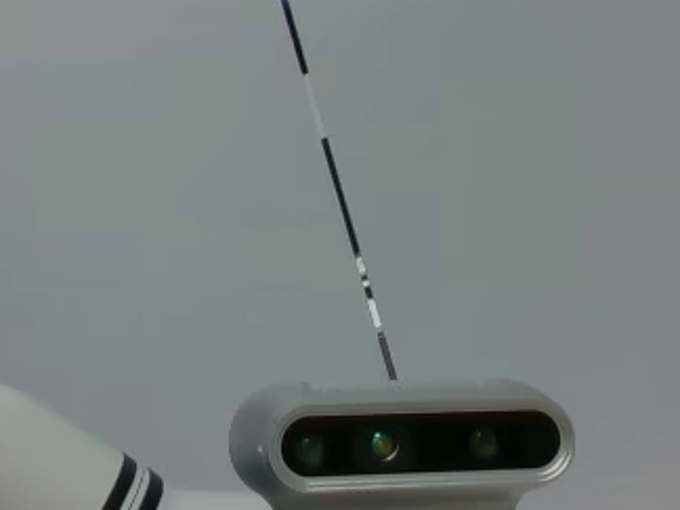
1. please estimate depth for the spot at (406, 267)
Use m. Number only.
0.85
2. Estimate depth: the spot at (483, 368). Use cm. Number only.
85
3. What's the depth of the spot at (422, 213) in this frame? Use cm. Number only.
85
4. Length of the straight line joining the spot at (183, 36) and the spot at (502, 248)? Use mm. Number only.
254
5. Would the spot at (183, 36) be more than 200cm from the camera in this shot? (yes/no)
no
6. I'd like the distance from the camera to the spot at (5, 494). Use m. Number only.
0.47
